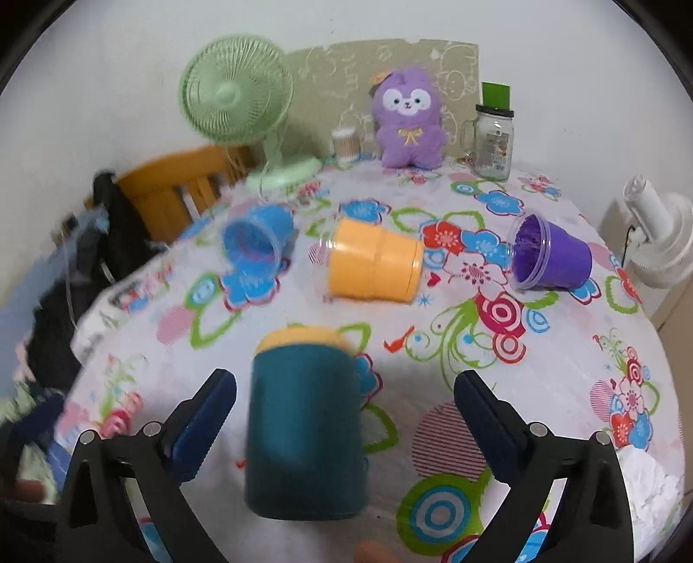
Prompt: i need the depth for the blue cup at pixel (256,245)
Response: 30.8 centimeters

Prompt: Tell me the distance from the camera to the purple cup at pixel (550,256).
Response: 17.2 centimeters

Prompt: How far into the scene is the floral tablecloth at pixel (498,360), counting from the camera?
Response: 17.7 centimeters

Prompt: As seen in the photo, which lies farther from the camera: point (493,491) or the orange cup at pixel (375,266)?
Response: the orange cup at pixel (375,266)

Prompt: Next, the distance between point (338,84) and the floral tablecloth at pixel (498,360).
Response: 59.3 centimeters

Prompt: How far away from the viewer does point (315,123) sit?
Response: 52.3 centimeters

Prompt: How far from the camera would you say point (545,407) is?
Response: 14.0 centimeters

